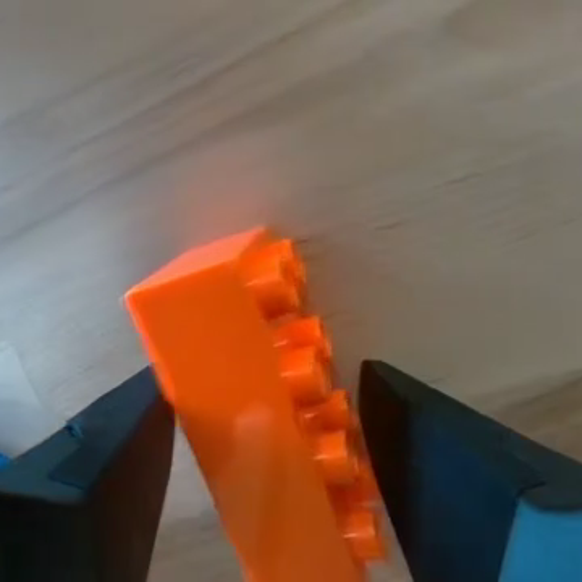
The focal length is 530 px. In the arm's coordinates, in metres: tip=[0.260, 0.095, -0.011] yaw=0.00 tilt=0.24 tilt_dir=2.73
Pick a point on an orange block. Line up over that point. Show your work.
Orange block: pixel (259, 388)
Going straight down, the gripper lands at: (278, 386)
Error right in the image ≈ 0.000 m
Error up in the image ≈ 0.011 m
Image right, in the arm's axes = (cos(yaw), sin(yaw)) = (cos(0.00), sin(0.00)) = (1.000, 0.000)
Image up, in the arm's axes = (-sin(yaw), cos(yaw)) = (0.000, 1.000)
Move = error right × image right + error up × image up = 0.000 × (1.000, 0.000) + 0.011 × (0.000, 1.000) = (0.000, 0.011) m
New position = tip + move = (0.260, 0.095) + (0.000, 0.011) = (0.260, 0.106) m
Distance to move = √(0.000² + 0.011²) = 0.011 m
Lined up before the move (within 0.02 m)? 0.011 < 0.02, so yes
